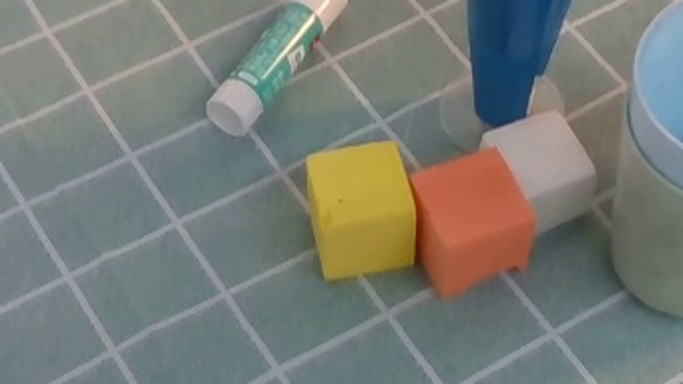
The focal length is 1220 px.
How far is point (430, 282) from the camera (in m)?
0.465
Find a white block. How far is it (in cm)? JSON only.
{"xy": [541, 149], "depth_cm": 45.8}
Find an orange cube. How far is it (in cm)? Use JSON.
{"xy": [475, 210], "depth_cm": 43.7}
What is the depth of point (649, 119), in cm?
37.4
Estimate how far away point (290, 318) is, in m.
0.459
